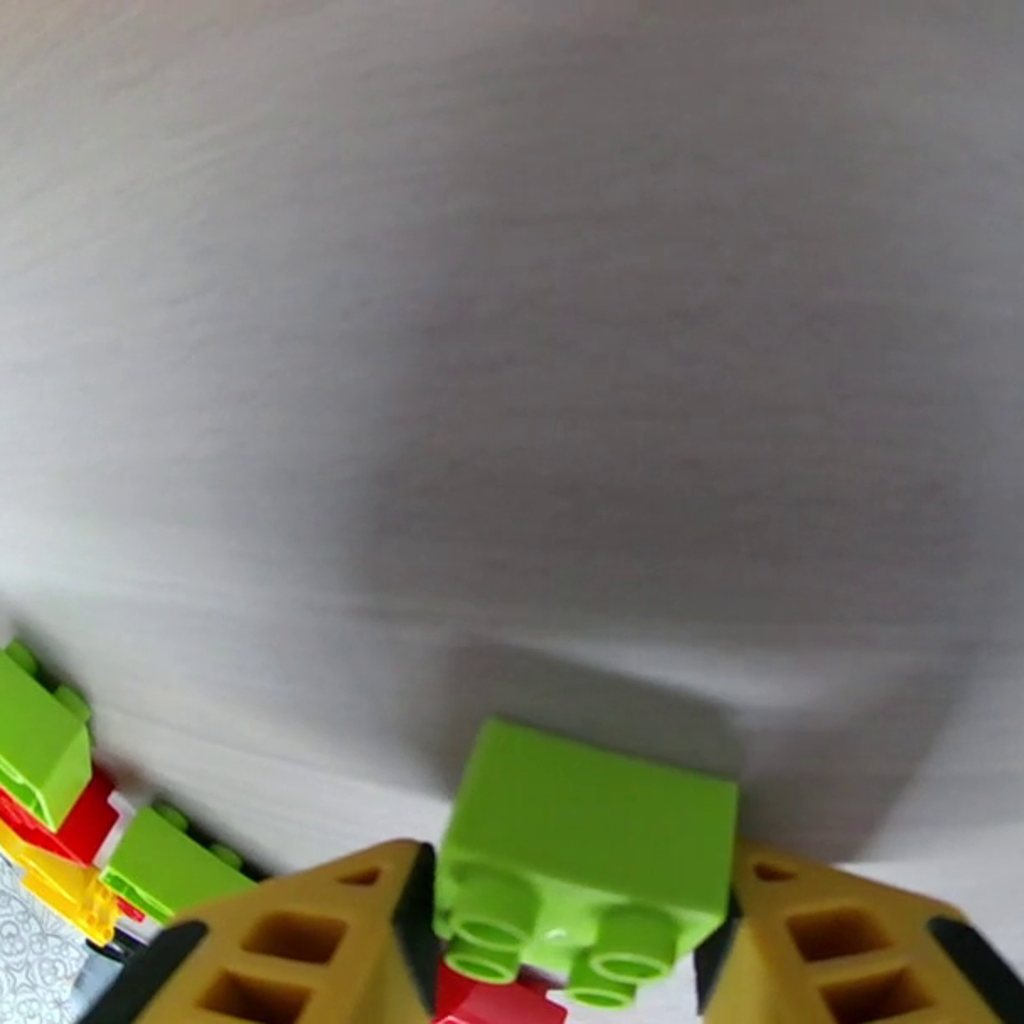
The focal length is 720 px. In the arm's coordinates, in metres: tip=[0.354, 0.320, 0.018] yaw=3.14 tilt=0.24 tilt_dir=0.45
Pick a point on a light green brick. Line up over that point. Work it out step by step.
Light green brick: pixel (593, 827)
Where the gripper would land: (593, 873)
Error right in the picture ≈ 0.001 m
Error up in the picture ≈ 0.023 m
Picture right, in the arm's axes = (cos(yaw), sin(yaw)) = (cos(3.14), sin(3.14)) = (-1.000, 0.002)
Picture up, in the arm's axes = (-sin(yaw), cos(yaw)) = (-0.002, -1.000)
Move = error right × picture right + error up × picture up = 0.001 × (-1.000, 0.002) + 0.023 × (-0.002, -1.000) = (-0.001, -0.023) m
Target = tip + move = (0.354, 0.320) + (-0.001, -0.023) = (0.353, 0.297) m
Distance to move = √((-0.001)² + (-0.023)²) = 0.023 m
Lined up to begin with (within 0.02 m)? 0.023 ≥ 0.02, so no
